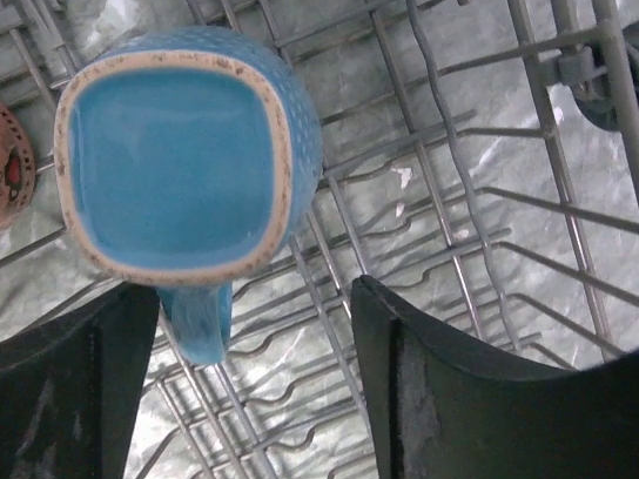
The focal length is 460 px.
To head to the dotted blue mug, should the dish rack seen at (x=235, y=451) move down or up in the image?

up

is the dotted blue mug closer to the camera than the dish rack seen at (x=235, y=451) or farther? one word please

closer

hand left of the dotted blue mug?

No.

